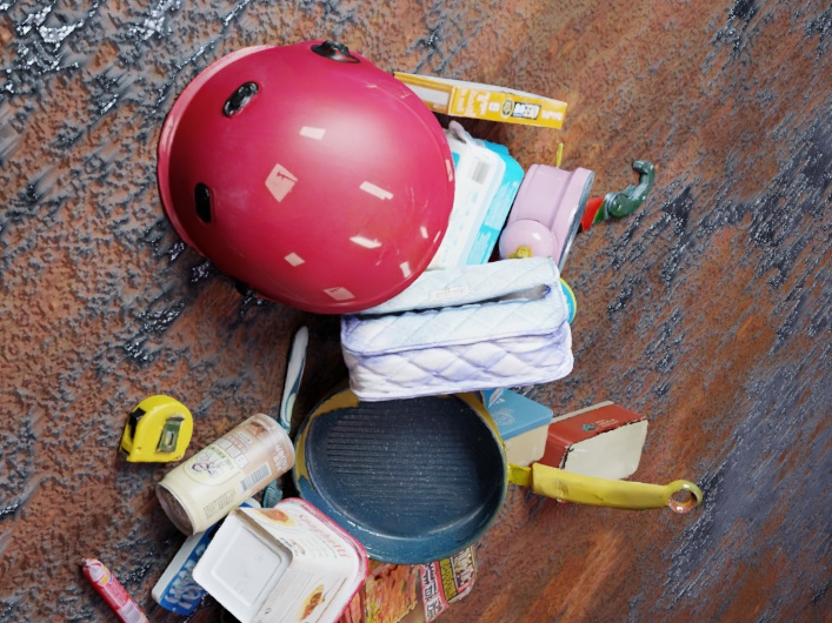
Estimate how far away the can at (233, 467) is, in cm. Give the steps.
Opposite edges: (166, 514), (286, 431)
Actual span: about 12.7 cm
Span in the image = sqrt((286 - 166)^2 + (514 - 431)^2) = 146 px
Focal length: about 1080 px
Distance = focal length * actual span / span in the image = 1080 * 12.7 / 146 = 93.9 cm
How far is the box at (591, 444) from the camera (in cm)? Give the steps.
Opposite edges: (549, 424), (643, 451)
Actual span: about 11.9 cm
Span in the image = sqrt((643 - 549)^2 + (451 - 424)^2) = 98 px
Distance = focal length * actual span / span in the image = 1080 * 11.9 / 98 = 131.1 cm
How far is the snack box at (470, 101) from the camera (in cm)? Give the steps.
Opposite edges: (400, 81), (566, 104)
Actual span: about 14.6 cm
Span in the image = sqrt((566 - 400)^2 + (104 - 81)^2) = 168 px
Distance = focal length * actual span / span in the image = 1080 * 14.6 / 168 = 93.9 cm
